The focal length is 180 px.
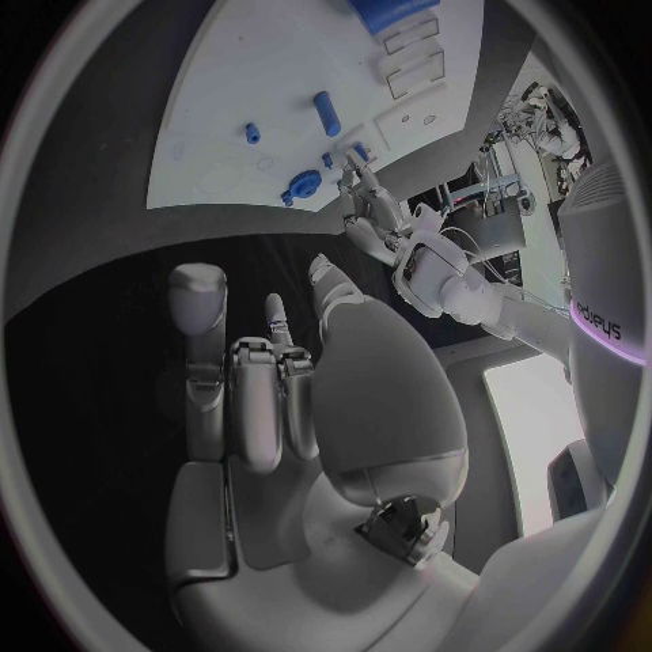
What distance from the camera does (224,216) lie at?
0.283 meters

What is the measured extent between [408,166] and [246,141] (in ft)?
1.304

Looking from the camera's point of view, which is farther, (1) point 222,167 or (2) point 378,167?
(2) point 378,167

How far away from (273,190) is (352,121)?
16.1cm

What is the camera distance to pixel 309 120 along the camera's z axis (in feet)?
0.496

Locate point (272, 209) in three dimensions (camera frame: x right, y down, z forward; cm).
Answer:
(-10.4, -19.8, 35.5)

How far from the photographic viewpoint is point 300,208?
15.84 inches

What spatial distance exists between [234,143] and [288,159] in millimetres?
98

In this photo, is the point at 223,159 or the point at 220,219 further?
the point at 220,219

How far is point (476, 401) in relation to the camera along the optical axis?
1.458 m

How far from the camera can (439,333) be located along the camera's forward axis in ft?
8.506

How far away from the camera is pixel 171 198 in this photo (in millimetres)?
164

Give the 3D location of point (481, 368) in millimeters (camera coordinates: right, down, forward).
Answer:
(2020, 439, 1745)

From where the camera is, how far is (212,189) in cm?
19.8

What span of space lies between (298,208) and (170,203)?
285 mm

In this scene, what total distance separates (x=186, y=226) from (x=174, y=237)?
0.032m

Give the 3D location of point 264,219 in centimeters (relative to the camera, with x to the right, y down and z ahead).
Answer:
(-12.8, -19.2, 37.6)

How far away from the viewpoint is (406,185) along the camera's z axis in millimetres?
482

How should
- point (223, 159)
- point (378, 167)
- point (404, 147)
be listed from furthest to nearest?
1. point (378, 167)
2. point (404, 147)
3. point (223, 159)

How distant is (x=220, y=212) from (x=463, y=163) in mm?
666

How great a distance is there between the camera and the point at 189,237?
27.1 centimetres

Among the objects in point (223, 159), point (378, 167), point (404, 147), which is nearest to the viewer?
point (223, 159)

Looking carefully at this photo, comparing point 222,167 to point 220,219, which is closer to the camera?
point 222,167
